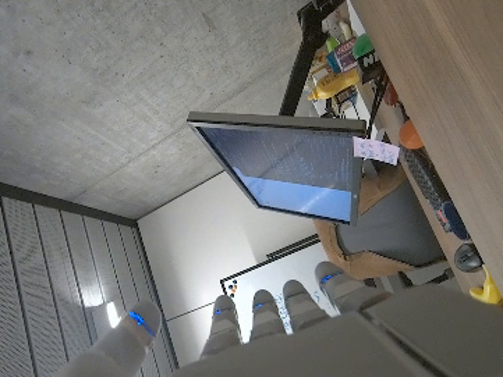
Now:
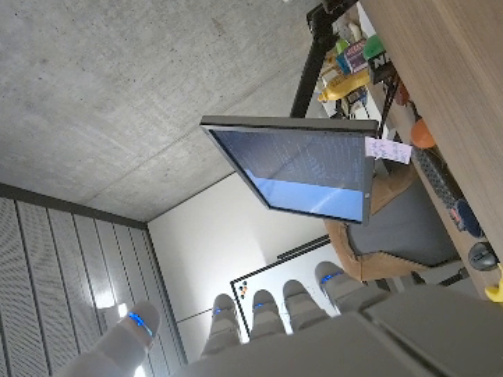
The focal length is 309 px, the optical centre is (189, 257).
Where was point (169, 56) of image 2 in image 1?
[158, 51]
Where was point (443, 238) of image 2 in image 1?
[430, 239]
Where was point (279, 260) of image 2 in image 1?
[269, 259]
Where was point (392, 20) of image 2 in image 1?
[380, 16]
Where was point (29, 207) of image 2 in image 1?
[15, 203]
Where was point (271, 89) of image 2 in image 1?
[262, 87]
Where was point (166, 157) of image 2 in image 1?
[156, 154]
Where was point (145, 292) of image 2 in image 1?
[135, 291]
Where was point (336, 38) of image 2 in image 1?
[326, 36]
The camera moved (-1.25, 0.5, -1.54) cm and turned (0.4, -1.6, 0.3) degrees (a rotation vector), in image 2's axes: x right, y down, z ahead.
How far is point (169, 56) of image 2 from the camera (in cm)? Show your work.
Same point in image 1: (158, 51)
Lens distortion: small, but non-square pixels can throw off triangulation
Depth ≈ 128.4 cm
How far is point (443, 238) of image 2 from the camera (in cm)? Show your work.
Same point in image 1: (430, 239)
Lens distortion: small
Without the rotation = (430, 239) rotated by (-0.4, 1.6, -0.3) degrees = (444, 239)
Parallax in x = 444 - 443 = 1 px, too small to triangulate
Depth ≈ 149.2 cm
